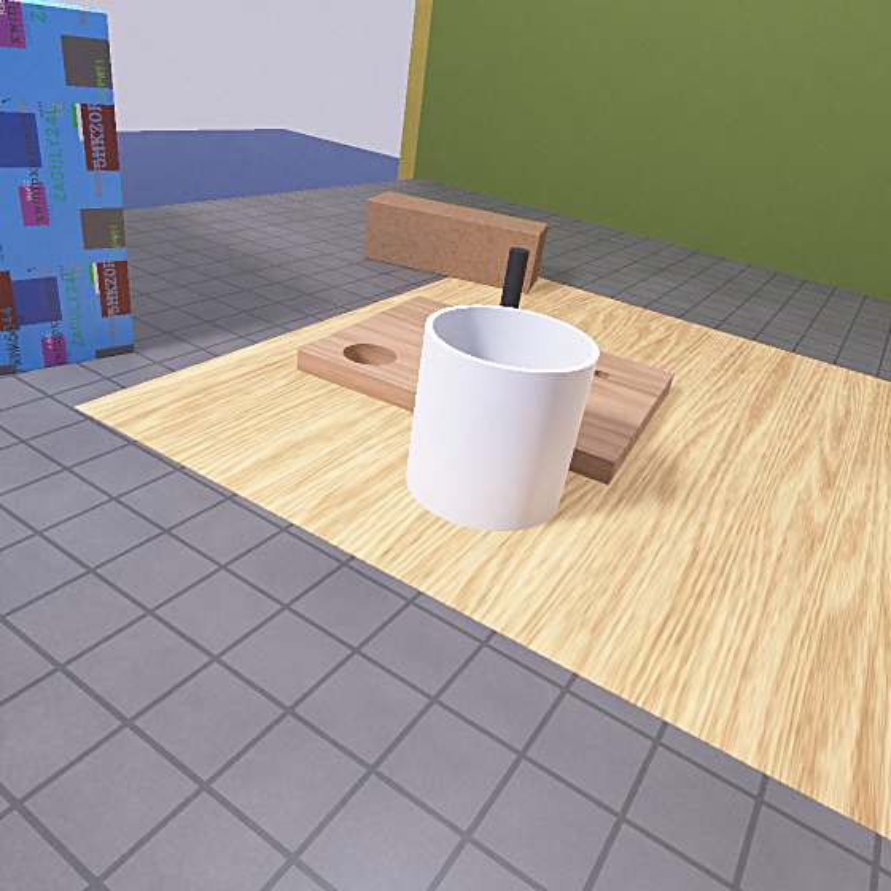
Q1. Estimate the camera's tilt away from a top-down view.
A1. 61 degrees

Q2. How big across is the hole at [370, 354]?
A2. 3.1 cm

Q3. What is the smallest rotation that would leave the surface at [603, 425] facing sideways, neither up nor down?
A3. 90 degrees

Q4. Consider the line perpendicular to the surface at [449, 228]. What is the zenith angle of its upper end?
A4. 90 degrees

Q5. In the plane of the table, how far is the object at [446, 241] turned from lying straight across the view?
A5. 16 degrees

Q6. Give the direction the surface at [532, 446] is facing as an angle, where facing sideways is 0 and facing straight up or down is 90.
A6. 0 degrees

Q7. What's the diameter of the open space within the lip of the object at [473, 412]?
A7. 6.6 cm

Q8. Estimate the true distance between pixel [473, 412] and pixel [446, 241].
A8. 35.6 cm

